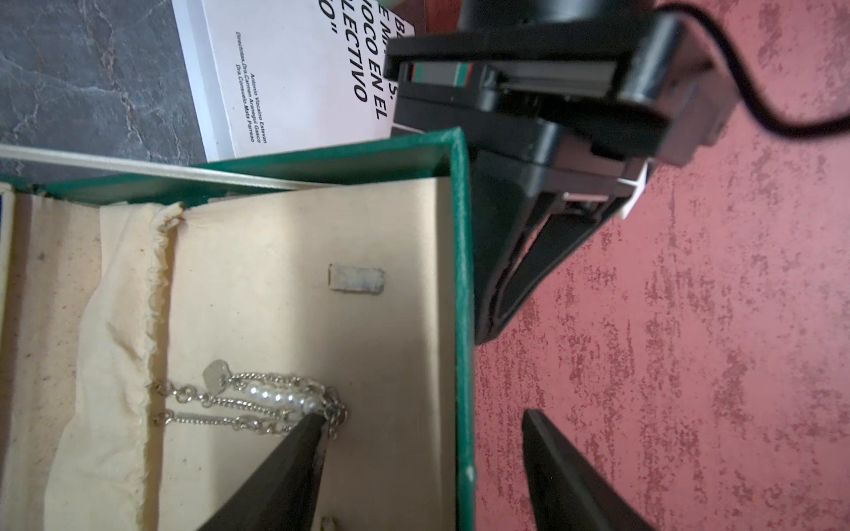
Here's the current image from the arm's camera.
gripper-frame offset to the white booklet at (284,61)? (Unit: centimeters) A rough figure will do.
left by 10 cm, then up by 11 cm, then forward by 18 cm
